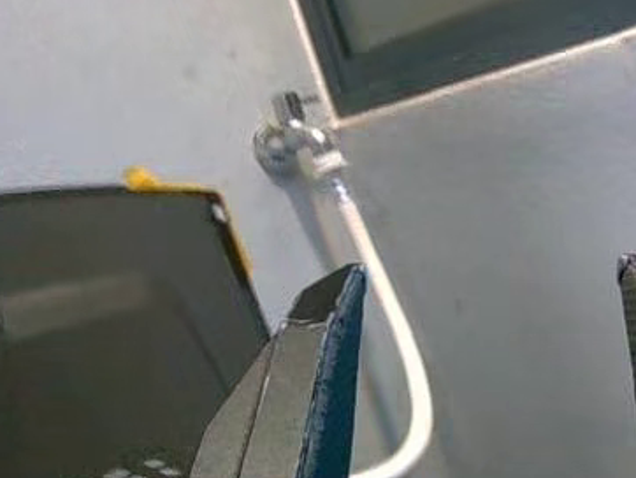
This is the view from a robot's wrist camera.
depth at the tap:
75 cm
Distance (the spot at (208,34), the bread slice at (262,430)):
can't see any bread slice
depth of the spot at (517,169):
67 cm
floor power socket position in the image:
no floor power socket in this image
